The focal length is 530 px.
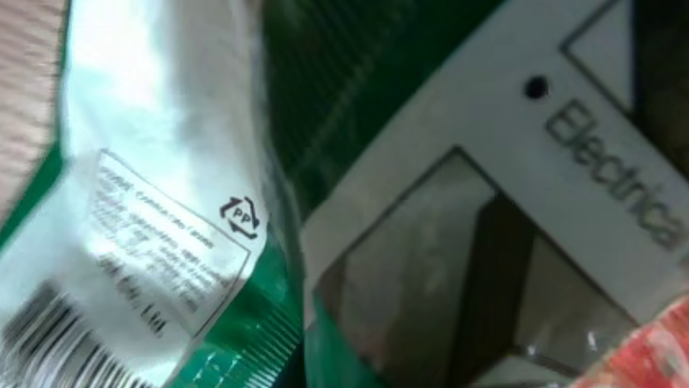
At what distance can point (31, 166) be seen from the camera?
11.9 centimetres

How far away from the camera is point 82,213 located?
0.12 metres

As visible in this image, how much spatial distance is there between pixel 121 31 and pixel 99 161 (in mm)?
29

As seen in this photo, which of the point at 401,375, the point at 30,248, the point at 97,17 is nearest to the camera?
the point at 401,375

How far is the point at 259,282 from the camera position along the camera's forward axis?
0.13 metres

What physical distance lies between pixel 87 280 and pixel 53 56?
54 mm

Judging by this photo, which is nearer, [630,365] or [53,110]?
[53,110]

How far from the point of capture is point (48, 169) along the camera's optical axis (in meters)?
0.12

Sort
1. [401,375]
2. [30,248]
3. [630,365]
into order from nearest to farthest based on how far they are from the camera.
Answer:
[401,375] → [30,248] → [630,365]

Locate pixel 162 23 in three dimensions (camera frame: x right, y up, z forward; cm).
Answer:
(-3.6, 3.3, 10.3)

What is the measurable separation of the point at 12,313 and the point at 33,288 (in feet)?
0.03

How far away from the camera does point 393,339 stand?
0.220ft

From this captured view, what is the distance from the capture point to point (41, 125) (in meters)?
0.11

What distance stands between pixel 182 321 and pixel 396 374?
8.2 cm

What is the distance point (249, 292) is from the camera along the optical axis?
0.13 m

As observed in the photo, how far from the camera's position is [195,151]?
4.50 inches

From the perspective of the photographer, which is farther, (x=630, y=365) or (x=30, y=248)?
(x=630, y=365)

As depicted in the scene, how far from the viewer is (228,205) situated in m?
0.12

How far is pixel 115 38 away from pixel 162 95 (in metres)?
0.01

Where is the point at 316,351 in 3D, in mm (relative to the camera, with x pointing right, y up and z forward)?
(-4, -22, 74)

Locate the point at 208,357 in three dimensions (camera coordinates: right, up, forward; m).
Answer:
(-0.035, -0.042, 0.138)

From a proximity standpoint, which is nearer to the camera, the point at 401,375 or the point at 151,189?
the point at 401,375

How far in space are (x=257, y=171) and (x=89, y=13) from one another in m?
0.05
